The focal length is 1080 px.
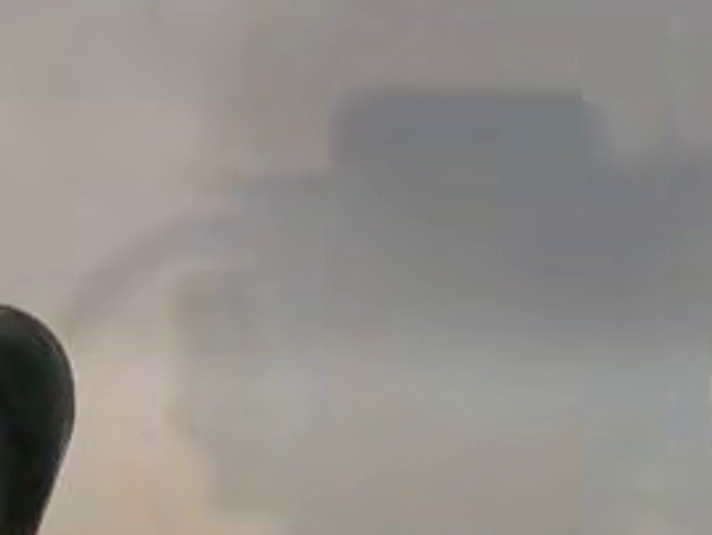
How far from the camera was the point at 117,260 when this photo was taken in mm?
230

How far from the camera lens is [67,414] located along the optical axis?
10.2 centimetres

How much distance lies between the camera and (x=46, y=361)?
95 mm

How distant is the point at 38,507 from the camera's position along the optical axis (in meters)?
0.093

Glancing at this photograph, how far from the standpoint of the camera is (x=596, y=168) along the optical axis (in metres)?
0.199

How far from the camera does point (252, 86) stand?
0.201m

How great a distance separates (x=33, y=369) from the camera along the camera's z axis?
0.091 metres

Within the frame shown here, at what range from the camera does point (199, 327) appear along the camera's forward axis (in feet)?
0.780
